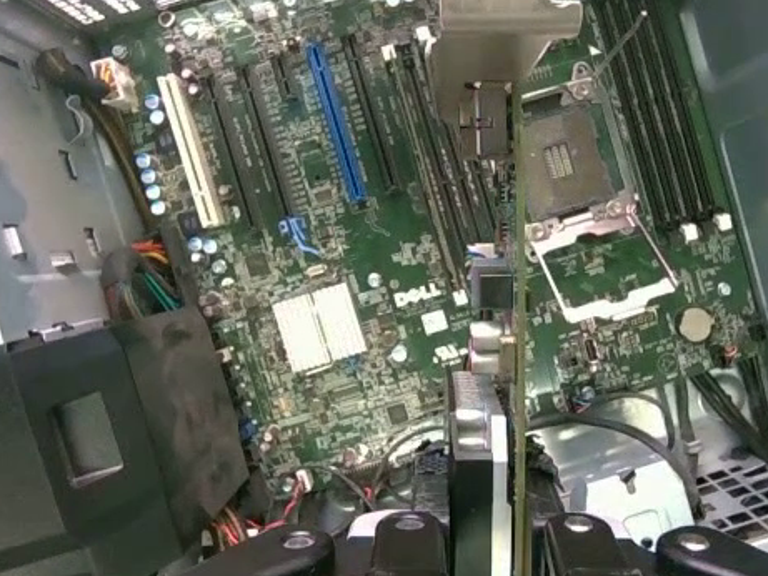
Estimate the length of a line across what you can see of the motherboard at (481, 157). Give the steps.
True size ~ 30.4 cm
Edge pixels: (184, 244), (695, 96)
Apparent size = sqrt((695 - 184)**2 + (244 - 96)**2) = 532 px
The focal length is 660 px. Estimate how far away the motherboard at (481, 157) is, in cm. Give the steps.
Depth = focal length * true size / apparent size = 660 * 30.4 / 532 = 37.7 cm
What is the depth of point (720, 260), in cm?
38.6
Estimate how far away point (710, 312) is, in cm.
38.6
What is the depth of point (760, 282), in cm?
37.9
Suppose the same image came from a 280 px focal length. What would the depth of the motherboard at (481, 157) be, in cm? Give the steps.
Depth = focal length * true size / apparent size = 280 * 30.4 / 532 = 16.0 cm
